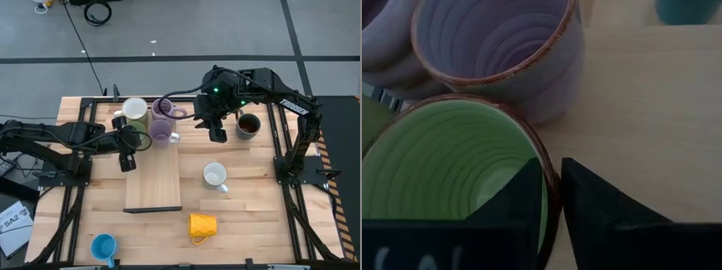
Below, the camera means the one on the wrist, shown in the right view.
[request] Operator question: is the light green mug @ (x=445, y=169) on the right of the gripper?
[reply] No.
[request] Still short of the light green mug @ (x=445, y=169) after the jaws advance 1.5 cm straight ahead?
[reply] Yes.
